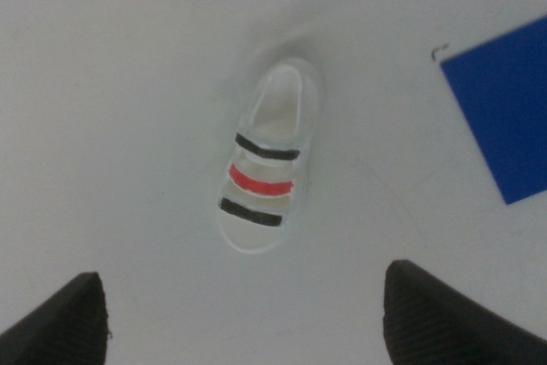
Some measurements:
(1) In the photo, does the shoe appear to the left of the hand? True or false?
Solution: False.
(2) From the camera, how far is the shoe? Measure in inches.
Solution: Measured from the camera, the shoe is 10.3 in away.
